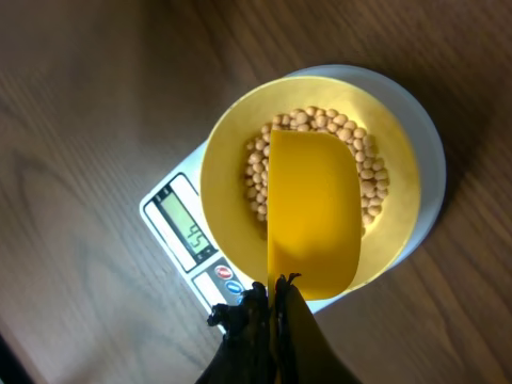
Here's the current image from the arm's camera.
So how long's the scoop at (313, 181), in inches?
2.4in

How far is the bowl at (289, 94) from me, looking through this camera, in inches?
7.6in

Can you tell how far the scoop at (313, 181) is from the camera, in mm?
120mm

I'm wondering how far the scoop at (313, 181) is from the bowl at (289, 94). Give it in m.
0.090m

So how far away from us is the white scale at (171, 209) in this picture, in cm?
28.2cm

